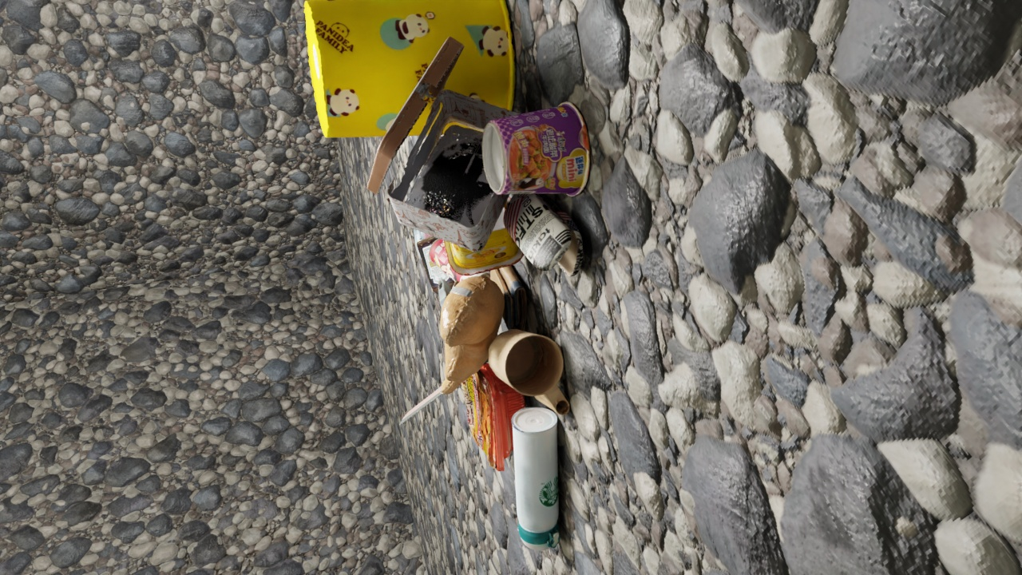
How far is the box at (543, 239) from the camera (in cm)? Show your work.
Edges: (510, 198), (581, 269)
Real size ~ 12.5 cm
Apparent size = sqrt((581 - 510)**2 + (269 - 198)**2) = 100 px
Focal length ~ 730 px
Distance = focal length * real size / apparent size = 730 * 12.5 / 100 = 91.2 cm
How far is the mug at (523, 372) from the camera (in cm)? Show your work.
Edges: (487, 361), (569, 404)
Real size ~ 13.1 cm
Apparent size = sqrt((569 - 487)**2 + (404 - 361)**2) = 93 px
Distance = focal length * real size / apparent size = 730 * 13.1 / 93 = 102.8 cm
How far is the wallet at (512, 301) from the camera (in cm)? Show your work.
Edges: (503, 266), (522, 329)
Real size ~ 10.2 cm
Apparent size = sqrt((522 - 503)**2 + (329 - 266)**2) = 66 px
Distance = focal length * real size / apparent size = 730 * 10.2 / 66 = 112.8 cm
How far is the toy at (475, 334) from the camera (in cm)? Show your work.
Edges: (467, 277), (452, 392)
Real size ~ 17.5 cm
Apparent size = sqrt((467 - 452)**2 + (392 - 277)**2) = 116 px
Distance = focal length * real size / apparent size = 730 * 17.5 / 116 = 110.1 cm
